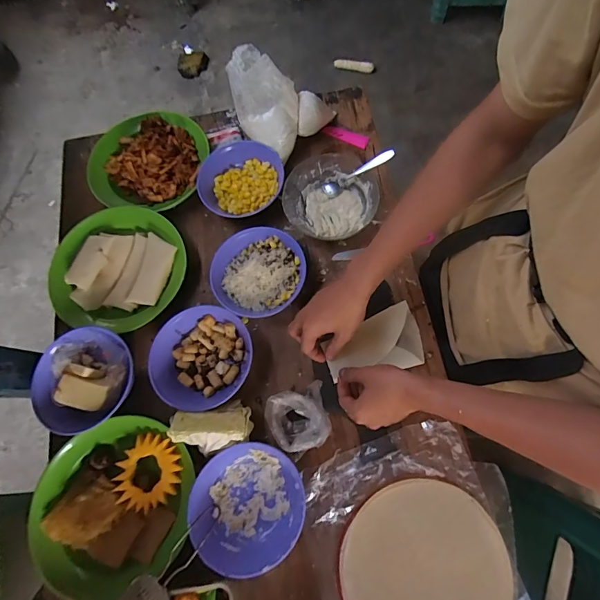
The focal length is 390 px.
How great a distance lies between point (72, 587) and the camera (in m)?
0.564

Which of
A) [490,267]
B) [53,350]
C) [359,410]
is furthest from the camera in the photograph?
[53,350]

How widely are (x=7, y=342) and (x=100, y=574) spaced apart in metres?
1.566

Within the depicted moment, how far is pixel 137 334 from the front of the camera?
66.4 cm

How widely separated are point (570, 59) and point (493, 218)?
0.661 feet

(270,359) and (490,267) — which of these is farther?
(270,359)

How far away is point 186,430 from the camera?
559 millimetres

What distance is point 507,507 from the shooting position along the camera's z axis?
53.9cm

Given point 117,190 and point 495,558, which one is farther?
point 117,190

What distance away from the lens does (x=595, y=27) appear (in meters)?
0.224

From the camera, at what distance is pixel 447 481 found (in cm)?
54.1

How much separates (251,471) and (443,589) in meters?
0.294

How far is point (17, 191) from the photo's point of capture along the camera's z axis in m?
2.380

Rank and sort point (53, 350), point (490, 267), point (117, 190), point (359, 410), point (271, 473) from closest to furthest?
point (490, 267) → point (359, 410) → point (271, 473) → point (53, 350) → point (117, 190)

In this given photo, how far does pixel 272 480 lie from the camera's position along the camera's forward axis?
0.582 metres

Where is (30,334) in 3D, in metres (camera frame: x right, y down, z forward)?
(-1.139, 0.133, 1.838)

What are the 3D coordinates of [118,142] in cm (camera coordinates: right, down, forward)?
(-35.8, -32.0, 79.9)

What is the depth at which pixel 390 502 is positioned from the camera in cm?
54.3

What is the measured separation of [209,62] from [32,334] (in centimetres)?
174.8

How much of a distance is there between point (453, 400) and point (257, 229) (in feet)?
1.323

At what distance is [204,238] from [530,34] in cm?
57.1

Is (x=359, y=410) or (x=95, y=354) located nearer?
(x=359, y=410)

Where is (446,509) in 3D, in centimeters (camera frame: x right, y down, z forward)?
(20.2, 28.4, 53.4)
